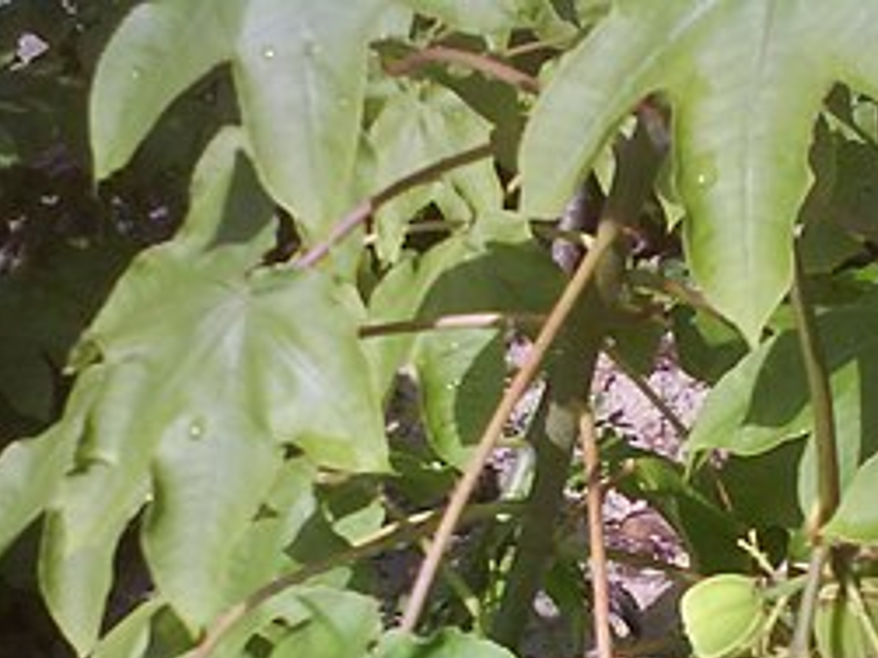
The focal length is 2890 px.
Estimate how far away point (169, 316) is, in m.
0.758
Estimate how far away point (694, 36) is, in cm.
70.0
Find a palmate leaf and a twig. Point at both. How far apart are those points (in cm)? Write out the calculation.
Palmate leaf: at (187, 414), depth ≈ 74.0 cm
Twig: at (603, 603), depth ≈ 79.4 cm
Difference in the image plane ≈ 11.8 cm
Depth difference = 79.4 − 74.0 = 5.4 cm
Straight-line distance = √(difference in the image plane² + depth difference²) = √(11.8² + 5.4²) = 13.0 cm
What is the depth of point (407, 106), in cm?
88.8
